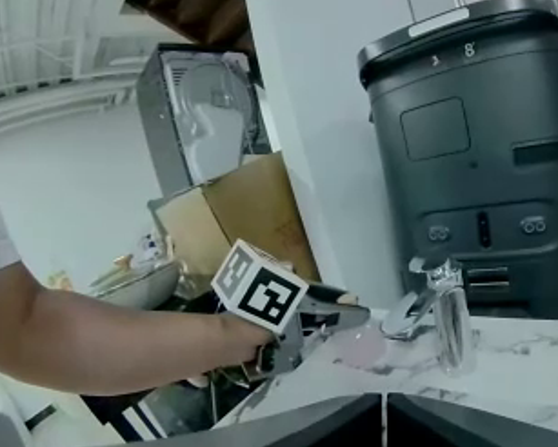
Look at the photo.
<question>Which one's nearer, the spot at pixel (213, 113) or the faucet?</question>
<answer>The faucet is in front.</answer>
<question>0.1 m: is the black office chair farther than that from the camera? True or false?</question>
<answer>I can't answer that: there isn't a black office chair in the photo.</answer>
